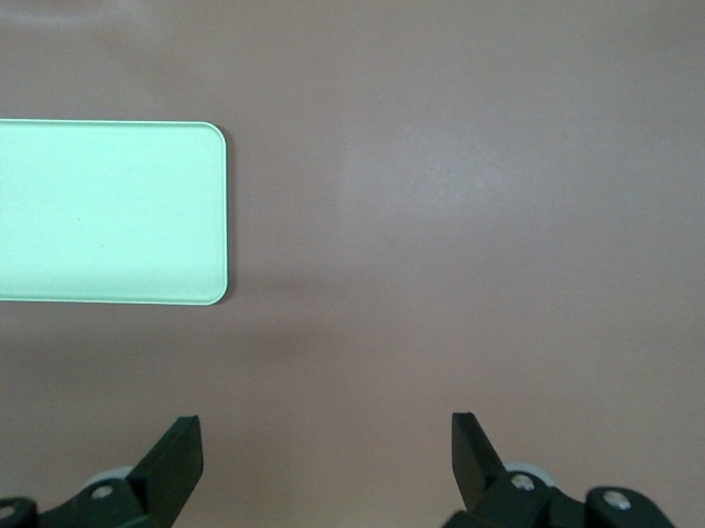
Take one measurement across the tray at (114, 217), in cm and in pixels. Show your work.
Physical size ~ 26.6 cm
Opposite edges: (112, 301), (114, 121)
Apparent size = sqrt((114 - 112)**2 + (301 - 121)**2) = 180 px
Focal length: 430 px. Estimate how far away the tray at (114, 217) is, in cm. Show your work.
Depth = focal length * physical size / apparent size = 430 * 26.6 / 180 = 63.5 cm
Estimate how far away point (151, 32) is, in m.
0.600
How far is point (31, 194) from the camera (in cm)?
62.4
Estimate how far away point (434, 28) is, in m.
0.588
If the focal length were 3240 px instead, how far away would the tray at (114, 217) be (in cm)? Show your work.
Depth = focal length * physical size / apparent size = 3240 * 26.6 / 180 = 478.8 cm
